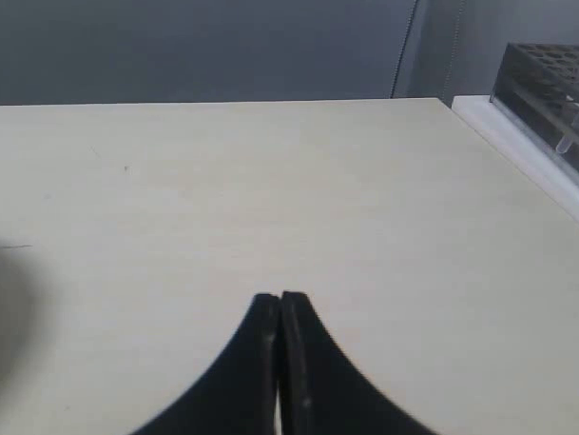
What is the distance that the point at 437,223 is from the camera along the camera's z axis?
17.91 inches

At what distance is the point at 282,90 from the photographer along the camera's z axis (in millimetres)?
871

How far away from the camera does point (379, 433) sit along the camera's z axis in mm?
62

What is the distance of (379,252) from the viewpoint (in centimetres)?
41.6

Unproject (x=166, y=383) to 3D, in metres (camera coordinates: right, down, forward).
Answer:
(-0.078, 0.105, 0.302)

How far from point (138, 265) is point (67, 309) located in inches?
2.45

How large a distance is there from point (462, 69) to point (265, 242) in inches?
26.23

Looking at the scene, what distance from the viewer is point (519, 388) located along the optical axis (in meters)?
0.316

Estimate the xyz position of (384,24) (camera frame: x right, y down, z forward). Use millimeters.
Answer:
(171, -348, 840)

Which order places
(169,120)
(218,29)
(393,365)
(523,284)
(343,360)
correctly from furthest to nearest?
(218,29) → (169,120) → (523,284) → (393,365) → (343,360)

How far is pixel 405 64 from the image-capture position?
0.897 metres

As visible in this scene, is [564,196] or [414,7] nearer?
[564,196]

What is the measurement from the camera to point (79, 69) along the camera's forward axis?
77.0 cm

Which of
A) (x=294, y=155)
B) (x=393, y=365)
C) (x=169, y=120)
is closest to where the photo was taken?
(x=393, y=365)

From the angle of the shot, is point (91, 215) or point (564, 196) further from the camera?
point (564, 196)

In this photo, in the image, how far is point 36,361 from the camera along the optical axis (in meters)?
0.309

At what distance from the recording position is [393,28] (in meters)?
0.848

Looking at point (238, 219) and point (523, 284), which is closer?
point (523, 284)

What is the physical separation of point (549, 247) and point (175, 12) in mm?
638

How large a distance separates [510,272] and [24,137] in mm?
533

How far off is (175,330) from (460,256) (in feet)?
0.821

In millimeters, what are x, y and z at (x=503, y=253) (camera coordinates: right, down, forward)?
(191, 32, 426)

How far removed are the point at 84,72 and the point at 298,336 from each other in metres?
0.807
